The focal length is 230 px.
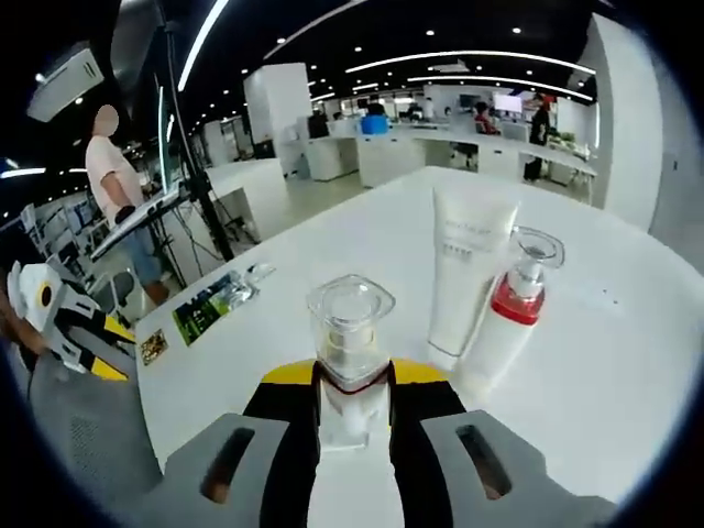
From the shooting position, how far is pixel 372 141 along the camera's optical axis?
2.583 meters

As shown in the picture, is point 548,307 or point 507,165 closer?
point 548,307

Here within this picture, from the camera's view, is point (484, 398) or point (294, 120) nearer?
point (484, 398)

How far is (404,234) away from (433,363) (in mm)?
285

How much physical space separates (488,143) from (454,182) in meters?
1.656

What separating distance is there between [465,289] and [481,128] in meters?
3.820

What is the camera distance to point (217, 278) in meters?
0.414

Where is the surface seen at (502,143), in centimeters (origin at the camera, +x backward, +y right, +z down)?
(-182.2, 153.2, -119.4)

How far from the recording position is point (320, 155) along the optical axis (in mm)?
3376

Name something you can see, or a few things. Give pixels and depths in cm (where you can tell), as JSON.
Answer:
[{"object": "white table", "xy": [616, 363]}, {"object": "clear-capped bottle", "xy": [350, 353]}, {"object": "white tube", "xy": [468, 271], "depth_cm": 14.6}, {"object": "red-collared pump bottle", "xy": [506, 325], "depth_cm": 12.3}]

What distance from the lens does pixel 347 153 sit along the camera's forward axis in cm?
357.6

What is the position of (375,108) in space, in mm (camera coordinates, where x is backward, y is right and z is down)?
(-4243, 474, -3251)

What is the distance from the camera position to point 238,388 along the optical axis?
21.6cm

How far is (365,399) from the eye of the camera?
4.02 inches

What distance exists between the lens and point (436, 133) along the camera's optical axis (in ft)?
8.023

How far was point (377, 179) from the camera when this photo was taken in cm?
286.6

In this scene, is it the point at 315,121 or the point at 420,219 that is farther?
the point at 315,121

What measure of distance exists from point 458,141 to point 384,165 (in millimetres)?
1004
